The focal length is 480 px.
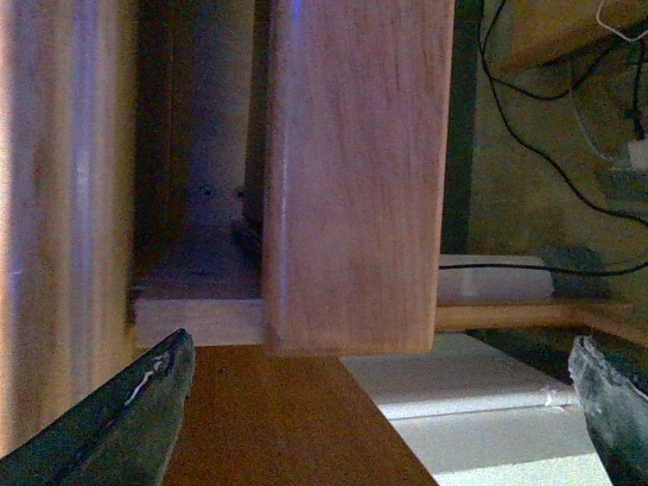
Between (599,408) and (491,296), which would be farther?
(491,296)

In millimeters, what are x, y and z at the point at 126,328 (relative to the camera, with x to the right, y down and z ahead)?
(-47, 20, 114)

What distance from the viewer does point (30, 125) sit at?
0.307ft

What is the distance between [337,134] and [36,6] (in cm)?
6.5

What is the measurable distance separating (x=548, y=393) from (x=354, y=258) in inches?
26.04

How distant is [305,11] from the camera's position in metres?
0.109

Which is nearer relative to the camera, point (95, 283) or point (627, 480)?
point (627, 480)

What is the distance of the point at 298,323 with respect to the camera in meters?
0.119

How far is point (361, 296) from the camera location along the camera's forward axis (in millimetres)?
120

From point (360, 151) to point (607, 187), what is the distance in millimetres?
890

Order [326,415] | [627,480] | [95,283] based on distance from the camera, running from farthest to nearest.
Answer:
[326,415] > [95,283] > [627,480]

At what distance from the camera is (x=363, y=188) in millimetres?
117

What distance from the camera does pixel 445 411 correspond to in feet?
1.995

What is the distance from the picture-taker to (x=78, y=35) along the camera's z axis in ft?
0.317

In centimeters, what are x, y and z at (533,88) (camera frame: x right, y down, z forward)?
(47.6, -35.0, 106.0)

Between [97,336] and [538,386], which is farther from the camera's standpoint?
[538,386]

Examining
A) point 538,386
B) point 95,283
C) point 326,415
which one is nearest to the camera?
point 95,283

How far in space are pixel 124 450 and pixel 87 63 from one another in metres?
0.075

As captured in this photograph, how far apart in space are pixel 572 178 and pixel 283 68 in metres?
0.972

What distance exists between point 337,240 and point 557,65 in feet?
3.508

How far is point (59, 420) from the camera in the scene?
72 mm

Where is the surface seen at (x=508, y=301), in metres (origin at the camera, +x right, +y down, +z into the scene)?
(0.300, 0.095, 0.759)

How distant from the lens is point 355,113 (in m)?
0.114
